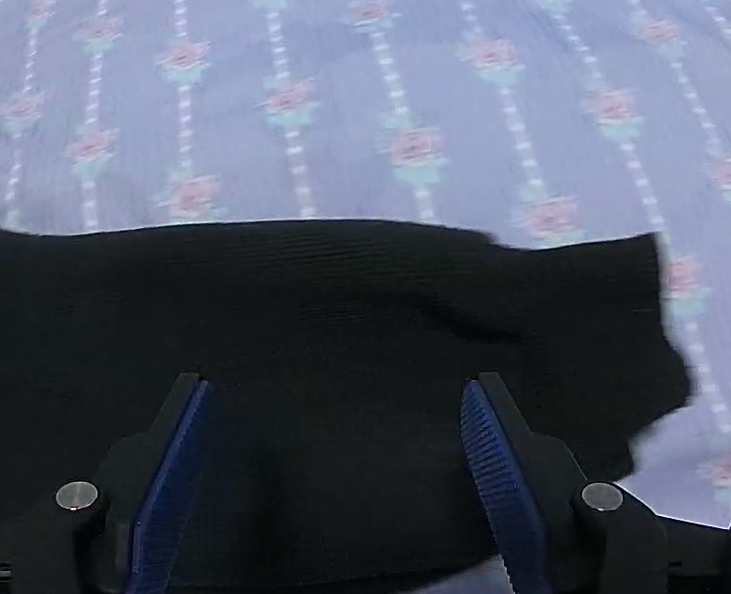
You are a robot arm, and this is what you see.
Is it more than 10 inches from the camera to the pants at 190,326? Reply YES or NO. Answer: NO.
How far is the spot at 306,157 from where the picture was taken in inches? No need to be exact. Say it as you would aloud. Answer: Ten inches.
depth check: the spot at 201,166 beyond the spot at 295,302? Reply YES or NO. Answer: YES.
What is the distance between the camera and the spot at 352,387 in inches? No need to be exact. Say it as you would aloud. Answer: Eight inches.
Tell me the distance from the viewpoint to the spot at 657,133. Answer in inches. No need to be exact. Say it as you would aloud. Answer: Ten inches.
What's the distance to the spot at 427,64 from the camera position in inches? No need to be exact. Say it as you would aloud. Answer: Ten inches.
